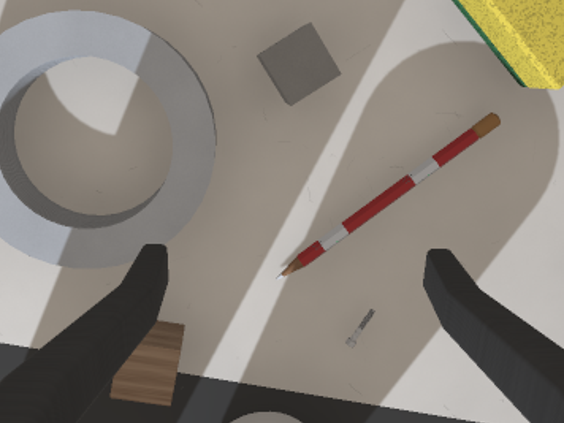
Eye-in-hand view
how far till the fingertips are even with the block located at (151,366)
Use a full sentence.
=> Looking down the gripper's axis, the fingertips are behind the block located at (151,366) by 2.8 in.
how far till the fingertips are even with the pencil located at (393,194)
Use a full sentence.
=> Looking down the gripper's axis, the fingertips are behind the pencil located at (393,194) by 4.5 in.
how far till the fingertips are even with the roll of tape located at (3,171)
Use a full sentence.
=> Looking down the gripper's axis, the fingertips are behind the roll of tape located at (3,171) by 3.6 in.
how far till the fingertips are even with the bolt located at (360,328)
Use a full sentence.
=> Looking down the gripper's axis, the fingertips are behind the bolt located at (360,328) by 4.1 in.
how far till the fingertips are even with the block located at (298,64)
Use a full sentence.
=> Looking down the gripper's axis, the fingertips are behind the block located at (298,64) by 4.1 in.
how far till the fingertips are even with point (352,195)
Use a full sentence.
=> Looking down the gripper's axis, the fingertips are behind point (352,195) by 4.7 in.
